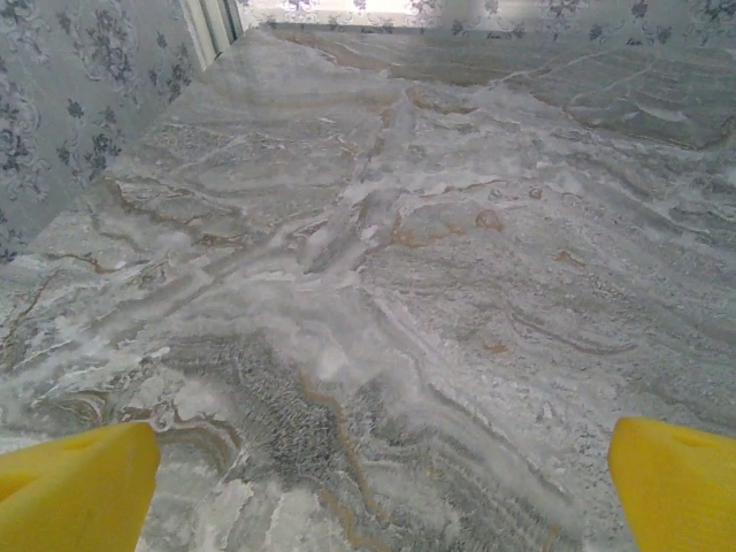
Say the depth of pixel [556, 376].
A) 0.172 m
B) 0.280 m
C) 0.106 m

A)

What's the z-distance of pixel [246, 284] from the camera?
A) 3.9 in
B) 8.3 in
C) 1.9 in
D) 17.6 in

B)

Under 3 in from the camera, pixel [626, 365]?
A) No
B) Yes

A)

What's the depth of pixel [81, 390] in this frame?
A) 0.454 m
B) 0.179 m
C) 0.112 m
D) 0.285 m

B)

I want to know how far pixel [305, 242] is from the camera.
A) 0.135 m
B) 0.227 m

B)

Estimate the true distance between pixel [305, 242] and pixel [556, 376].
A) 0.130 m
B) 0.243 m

A)

